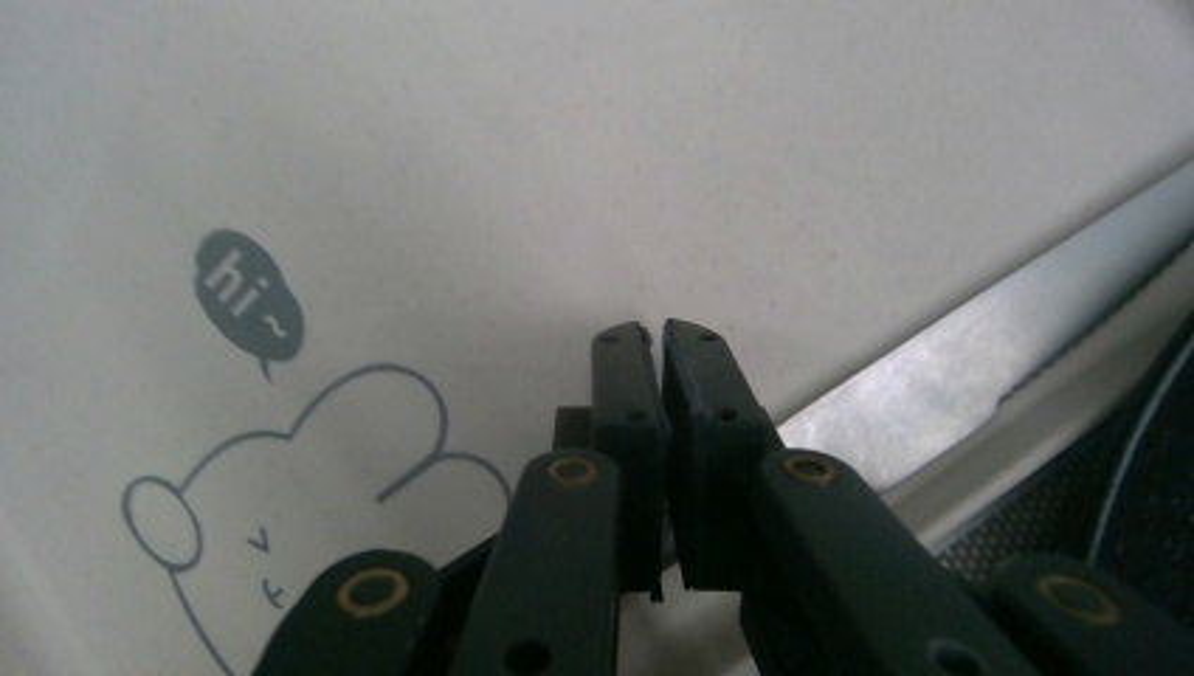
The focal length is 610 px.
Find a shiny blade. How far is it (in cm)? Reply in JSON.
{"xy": [922, 398], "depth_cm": 11.4}
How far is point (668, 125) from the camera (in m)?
0.121
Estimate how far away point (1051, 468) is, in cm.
10.7
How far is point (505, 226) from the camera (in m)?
0.123
